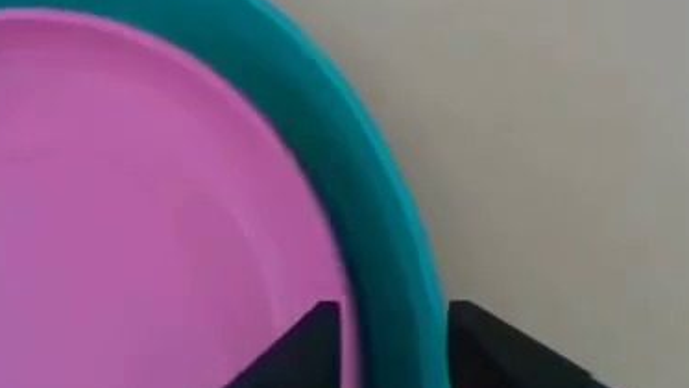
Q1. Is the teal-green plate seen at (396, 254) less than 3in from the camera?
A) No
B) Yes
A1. A) No

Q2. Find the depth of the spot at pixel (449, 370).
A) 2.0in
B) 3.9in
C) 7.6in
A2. B) 3.9in

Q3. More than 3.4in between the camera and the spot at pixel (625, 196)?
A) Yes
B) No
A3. A) Yes

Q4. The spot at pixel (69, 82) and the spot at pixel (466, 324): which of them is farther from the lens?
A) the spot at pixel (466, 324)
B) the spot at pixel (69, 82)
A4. B) the spot at pixel (69, 82)

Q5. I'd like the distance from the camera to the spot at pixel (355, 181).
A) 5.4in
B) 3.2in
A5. A) 5.4in

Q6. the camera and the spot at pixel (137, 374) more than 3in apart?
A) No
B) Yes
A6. B) Yes

